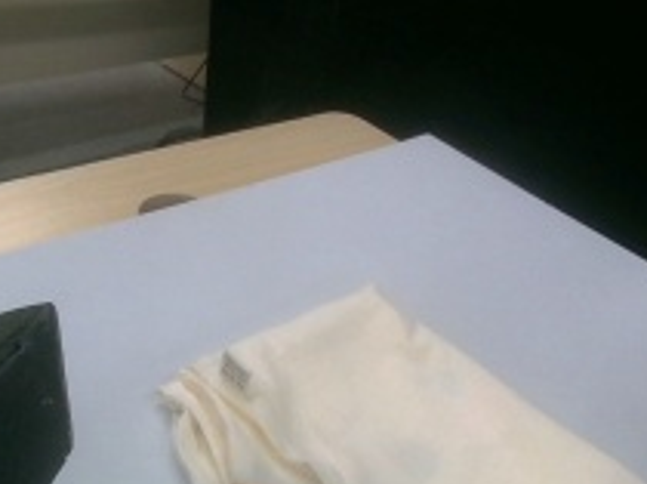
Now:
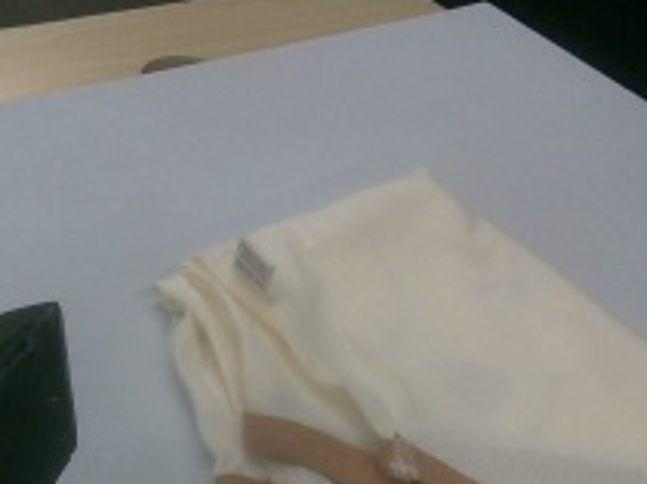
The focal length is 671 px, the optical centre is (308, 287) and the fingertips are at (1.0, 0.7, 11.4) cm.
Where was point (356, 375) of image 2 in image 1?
[318, 453]
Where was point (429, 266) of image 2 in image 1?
[376, 364]
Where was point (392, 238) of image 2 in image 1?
[346, 343]
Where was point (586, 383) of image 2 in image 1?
[503, 454]
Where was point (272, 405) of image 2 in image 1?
[252, 479]
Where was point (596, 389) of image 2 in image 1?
[511, 459]
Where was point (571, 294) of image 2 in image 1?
[492, 383]
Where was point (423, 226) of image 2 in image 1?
[371, 332]
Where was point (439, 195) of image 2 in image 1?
[383, 306]
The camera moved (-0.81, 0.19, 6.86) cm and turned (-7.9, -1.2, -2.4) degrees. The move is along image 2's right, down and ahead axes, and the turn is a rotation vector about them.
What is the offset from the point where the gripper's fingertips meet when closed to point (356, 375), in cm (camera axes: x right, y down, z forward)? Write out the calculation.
Same point in image 1: (318, 453)
Lens distortion: small
Corrected for the turn = (318, 453) rotated by (7.9, 1.2, 2.4) degrees = (327, 358)
Disparity in x = 327 - 356 = -29 px
Pixels from centre = 327 - 308 = 19 px
Depth = (focal length * move right - pixels from centre * move ahead) / disparity = (671 * (-0.81) - 19 * 6.86) / (-29) = (-543.51 - 130.34) / (-29) = -673.85 / (-29) = 23.2 cm
Right of the camera = (x - centre x) * depth / focal length = (356 - 308) * 23.2 / 671 = 1.7 cm
Down from the camera = (y - centre y) * depth / focal length = (375 - 287) * 23.2 / 671 = 3.0 cm
From the fingertips = (right, down, depth) - fingertips = (1.7, 3.0, 23.2) - (1.0, 0.7, 11.4) = (0.7, 2.3, 11.8) cm
Is that point where the fingertips would close? no
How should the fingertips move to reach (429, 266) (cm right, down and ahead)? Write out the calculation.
Same point in image 1: (376, 364)
Lens distortion: small
Corrected for the turn = (376, 364) rotated by (7.9, 1.2, 2.4) degrees = (388, 274)
Disparity in x = 388 - 429 = -41 px
Pixels from centre = 388 - 308 = 80 px
Depth = (focal length * move right - pixels from centre * move ahead) / disparity = (671 * (-0.81) - 80 * 6.86) / (-41) = (-543.51 - 548.8) / (-41) = -1092.31 / (-41) = 26.6 cm
Right of the camera = (x - centre x) * depth / focal length = (429 - 308) * 26.6 / 671 = 4.8 cm
Down from the camera = (y - centre y) * depth / focal length = (266 - 287) * 26.6 / 671 = -0.8 cm
From the fingertips = (right, down, depth) - fingertips = (4.8, -0.8, 26.6) - (1.0, 0.7, 11.4) = (3.8, -1.5, 15.2) cm
Is that point where the fingertips would close? no
